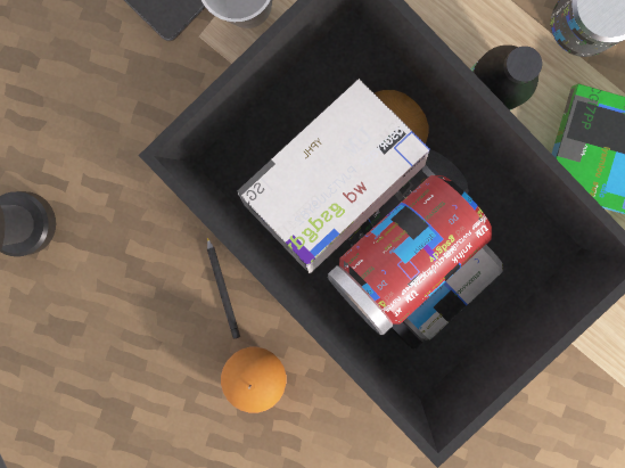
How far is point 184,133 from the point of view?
34.44 inches

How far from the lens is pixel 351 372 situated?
0.84 meters

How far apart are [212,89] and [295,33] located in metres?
0.11

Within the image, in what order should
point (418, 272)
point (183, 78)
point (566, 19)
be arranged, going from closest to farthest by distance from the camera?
point (418, 272) < point (566, 19) < point (183, 78)

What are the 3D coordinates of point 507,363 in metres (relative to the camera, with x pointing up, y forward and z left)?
(-0.122, 0.903, -0.183)

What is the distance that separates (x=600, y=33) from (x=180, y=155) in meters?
0.43

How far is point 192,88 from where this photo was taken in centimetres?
105.9

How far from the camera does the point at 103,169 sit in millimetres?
1067

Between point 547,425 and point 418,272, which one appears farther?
point 547,425

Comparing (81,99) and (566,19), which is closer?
(566,19)

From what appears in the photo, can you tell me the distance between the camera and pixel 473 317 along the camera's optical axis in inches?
41.45

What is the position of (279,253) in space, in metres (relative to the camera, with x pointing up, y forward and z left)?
(-0.021, 1.049, 0.036)

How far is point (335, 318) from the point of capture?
1.00 meters

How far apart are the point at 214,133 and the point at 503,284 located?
35.3 cm

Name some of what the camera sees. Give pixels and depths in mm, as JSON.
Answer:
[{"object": "bottle", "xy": [510, 73], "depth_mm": 814}, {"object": "box", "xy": [613, 147], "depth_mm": 1009}, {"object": "can", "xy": [600, 11], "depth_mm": 927}]

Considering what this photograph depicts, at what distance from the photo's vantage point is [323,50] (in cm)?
104.6

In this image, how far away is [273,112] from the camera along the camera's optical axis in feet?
3.45

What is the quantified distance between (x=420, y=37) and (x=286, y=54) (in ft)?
0.54
